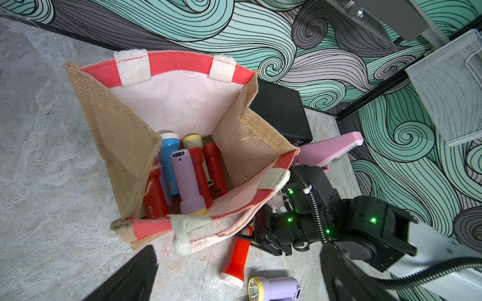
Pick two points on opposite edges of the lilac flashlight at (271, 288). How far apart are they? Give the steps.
Physical size ≈ 12.4 cm
Edges: (247, 288), (300, 288)
Apparent size = 300 - 247 = 53 px
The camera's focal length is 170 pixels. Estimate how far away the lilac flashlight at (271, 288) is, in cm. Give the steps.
Distance from the camera = focal length · physical size / apparent size = 170 · 12.4 / 53 = 39.8 cm
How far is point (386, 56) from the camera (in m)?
0.597
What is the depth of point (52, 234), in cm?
27.7
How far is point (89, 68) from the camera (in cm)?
15.9
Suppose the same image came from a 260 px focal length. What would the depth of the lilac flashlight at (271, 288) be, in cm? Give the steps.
Distance from the camera = focal length · physical size / apparent size = 260 · 12.4 / 53 = 60.8 cm
